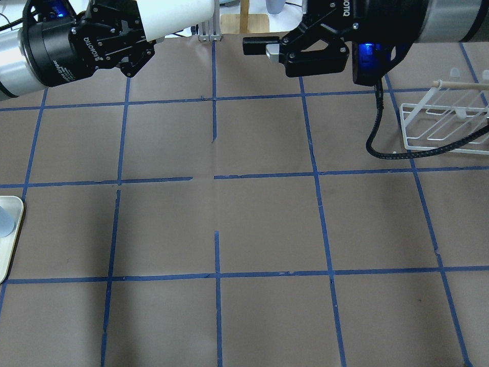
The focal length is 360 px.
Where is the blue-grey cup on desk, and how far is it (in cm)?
(274, 6), 119.0 cm
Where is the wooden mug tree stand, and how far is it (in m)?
(245, 22), 1.169 m
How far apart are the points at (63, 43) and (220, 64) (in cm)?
67.7
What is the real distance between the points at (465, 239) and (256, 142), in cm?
51.7
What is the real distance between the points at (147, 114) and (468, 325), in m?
0.877
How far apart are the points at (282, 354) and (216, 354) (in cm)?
13.3
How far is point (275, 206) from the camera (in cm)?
84.1
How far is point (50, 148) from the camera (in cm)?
94.4
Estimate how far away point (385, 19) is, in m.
0.339
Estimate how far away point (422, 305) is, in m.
0.740
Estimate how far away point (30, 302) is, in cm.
78.0
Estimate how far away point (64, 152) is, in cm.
93.9
